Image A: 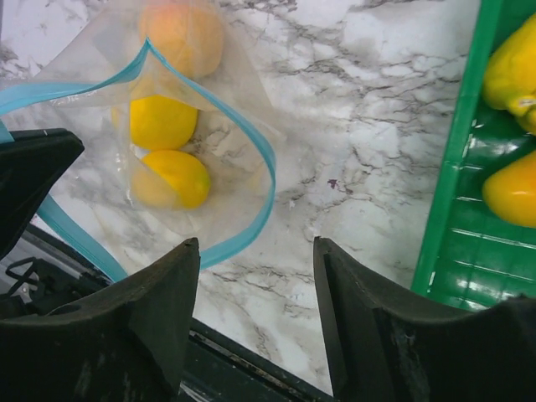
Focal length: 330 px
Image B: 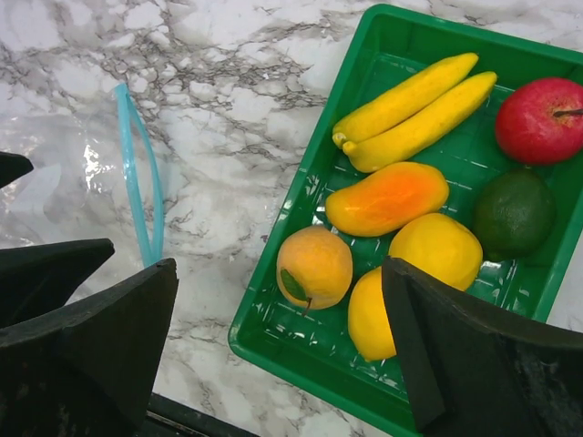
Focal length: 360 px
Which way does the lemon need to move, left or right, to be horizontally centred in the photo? Left
